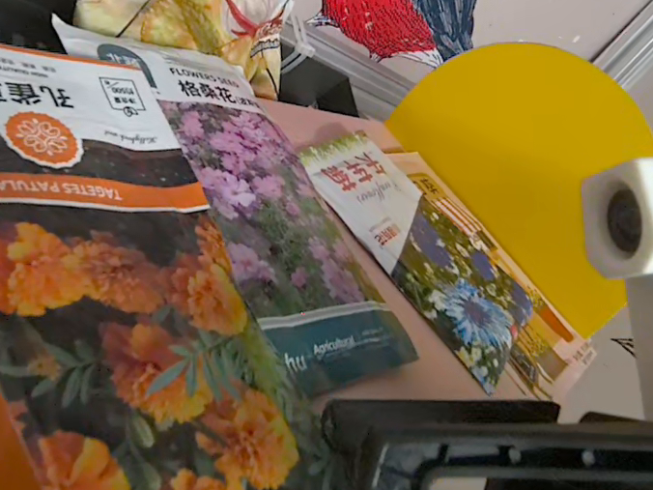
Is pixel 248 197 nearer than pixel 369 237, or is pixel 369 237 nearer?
pixel 248 197

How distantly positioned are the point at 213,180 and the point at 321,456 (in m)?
0.109

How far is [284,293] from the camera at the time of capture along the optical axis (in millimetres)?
240

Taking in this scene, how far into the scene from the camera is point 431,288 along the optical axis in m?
0.333

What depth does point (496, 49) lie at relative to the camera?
44.9 cm

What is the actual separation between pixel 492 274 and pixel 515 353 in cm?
4.8

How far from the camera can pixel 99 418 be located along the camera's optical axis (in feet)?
0.501

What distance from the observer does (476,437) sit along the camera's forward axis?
0.151m

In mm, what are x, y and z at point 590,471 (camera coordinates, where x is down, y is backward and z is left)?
(45, -152, -58)

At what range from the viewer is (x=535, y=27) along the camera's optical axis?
0.695 m

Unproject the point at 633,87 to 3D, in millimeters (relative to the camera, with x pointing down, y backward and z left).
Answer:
(-180, -777, -365)

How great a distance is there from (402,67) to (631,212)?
1.604ft

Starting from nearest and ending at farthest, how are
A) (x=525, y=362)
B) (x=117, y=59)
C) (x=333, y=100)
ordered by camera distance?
(x=117, y=59) < (x=525, y=362) < (x=333, y=100)

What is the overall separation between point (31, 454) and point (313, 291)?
0.129 metres

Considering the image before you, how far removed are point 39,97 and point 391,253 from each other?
0.186 meters

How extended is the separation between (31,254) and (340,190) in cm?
20.0

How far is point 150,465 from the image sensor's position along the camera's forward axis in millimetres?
155

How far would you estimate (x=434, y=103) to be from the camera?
47.8 cm

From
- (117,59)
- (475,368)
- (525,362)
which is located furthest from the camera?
(525,362)

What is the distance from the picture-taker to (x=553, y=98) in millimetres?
434

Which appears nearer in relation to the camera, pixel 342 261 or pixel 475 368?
pixel 342 261

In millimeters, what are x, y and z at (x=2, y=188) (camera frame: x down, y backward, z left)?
(-15, -173, 88)

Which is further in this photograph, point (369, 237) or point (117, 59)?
point (369, 237)
